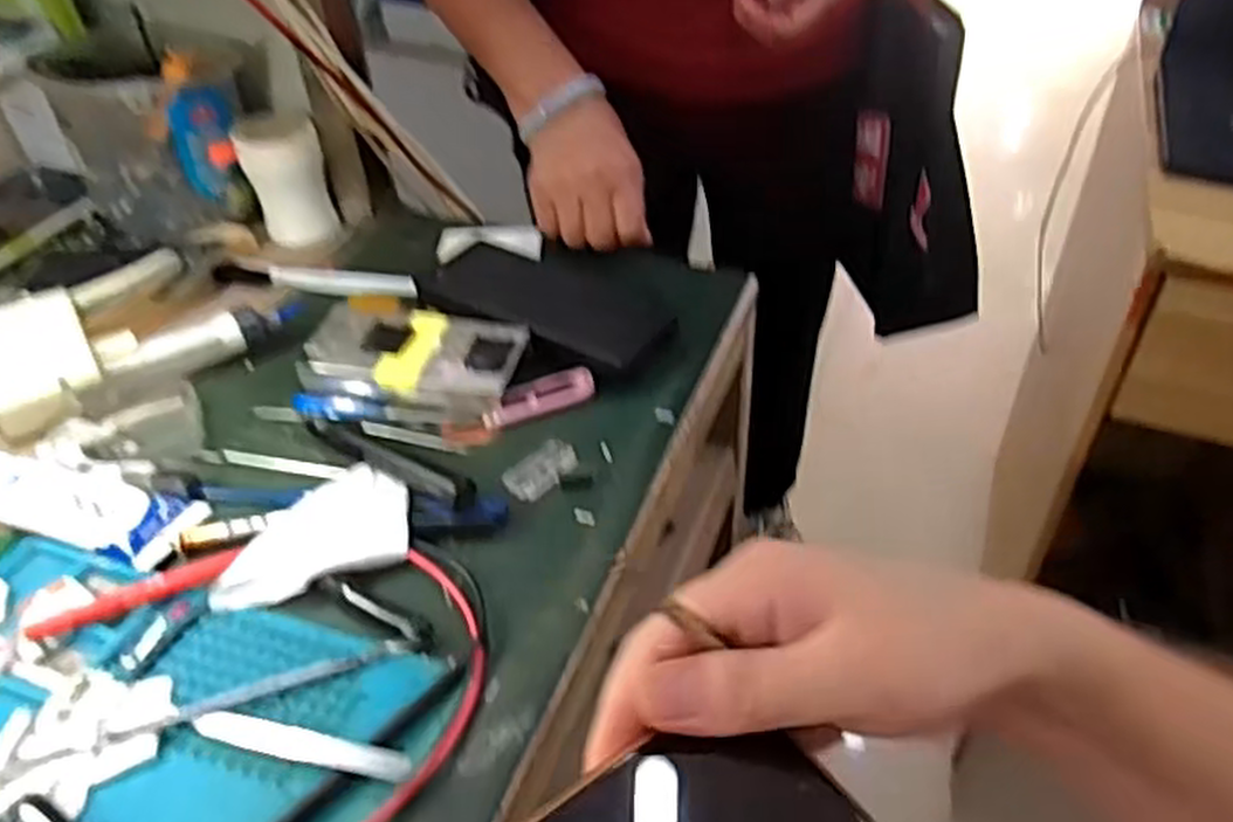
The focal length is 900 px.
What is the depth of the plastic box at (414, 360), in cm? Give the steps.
Edges: (303, 344), (512, 381)
Physical size ≈ 13.2 cm
Size in pixels = √((512 − 303)² + (381 − 344)²) = 212 px
Depth = focal length × physical size ÷ size in pixels = 900 × 13.2 ÷ 212 = 56.0 cm
